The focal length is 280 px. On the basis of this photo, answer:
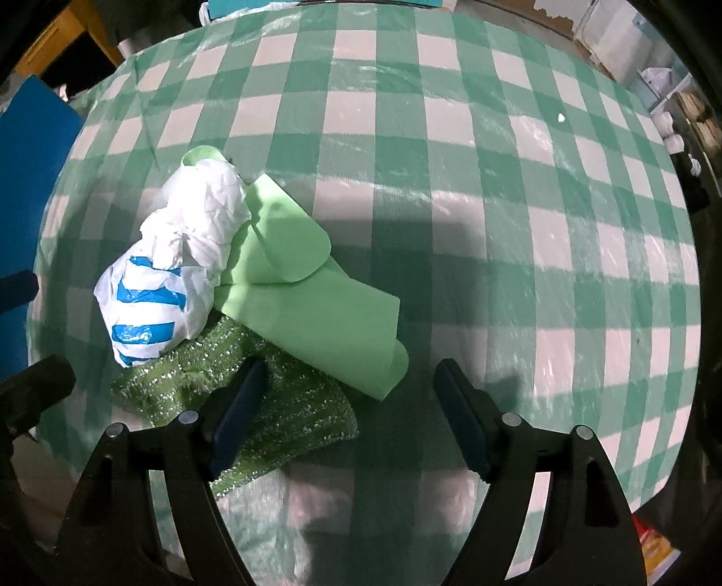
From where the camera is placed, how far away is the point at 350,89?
0.141 m

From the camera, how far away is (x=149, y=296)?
8.6cm

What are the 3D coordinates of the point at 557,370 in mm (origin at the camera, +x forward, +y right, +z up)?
(114, 111, -42)

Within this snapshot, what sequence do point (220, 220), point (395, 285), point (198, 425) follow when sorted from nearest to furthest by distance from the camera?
point (198, 425), point (220, 220), point (395, 285)

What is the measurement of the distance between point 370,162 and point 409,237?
4.7 centimetres

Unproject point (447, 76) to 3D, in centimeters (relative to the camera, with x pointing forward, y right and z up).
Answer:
(13.8, 6.6, 14.6)

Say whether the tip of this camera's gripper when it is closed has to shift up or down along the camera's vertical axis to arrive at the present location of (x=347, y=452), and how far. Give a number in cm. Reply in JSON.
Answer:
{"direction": "down", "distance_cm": 3.9}

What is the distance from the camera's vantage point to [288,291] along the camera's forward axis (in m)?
0.118

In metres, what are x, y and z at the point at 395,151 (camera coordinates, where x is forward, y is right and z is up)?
(0.137, 0.025, 0.077)

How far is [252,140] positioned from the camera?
5.54 inches

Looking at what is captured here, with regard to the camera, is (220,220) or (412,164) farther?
(412,164)

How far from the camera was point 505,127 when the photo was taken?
0.440 feet

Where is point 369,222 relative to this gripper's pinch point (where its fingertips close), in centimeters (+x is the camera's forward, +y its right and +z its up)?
(0.4, 0.9, 7.0)

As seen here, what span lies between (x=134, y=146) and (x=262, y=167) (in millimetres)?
118

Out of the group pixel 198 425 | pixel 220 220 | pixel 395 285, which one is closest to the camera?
pixel 198 425

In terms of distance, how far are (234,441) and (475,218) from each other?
14.4 cm

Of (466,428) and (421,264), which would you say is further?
(421,264)

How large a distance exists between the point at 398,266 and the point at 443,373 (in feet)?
0.175

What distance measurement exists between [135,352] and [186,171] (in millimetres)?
81

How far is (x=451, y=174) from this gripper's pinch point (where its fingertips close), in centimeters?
11.3

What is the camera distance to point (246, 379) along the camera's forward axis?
0.092m

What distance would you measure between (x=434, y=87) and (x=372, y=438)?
8.10 inches

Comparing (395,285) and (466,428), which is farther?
(395,285)

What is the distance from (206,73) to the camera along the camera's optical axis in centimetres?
14.5

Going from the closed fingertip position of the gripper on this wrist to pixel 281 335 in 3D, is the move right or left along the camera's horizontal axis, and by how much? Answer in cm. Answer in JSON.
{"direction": "left", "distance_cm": 2.9}

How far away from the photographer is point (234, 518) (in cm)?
10.9

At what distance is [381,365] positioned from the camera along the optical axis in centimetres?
11.1
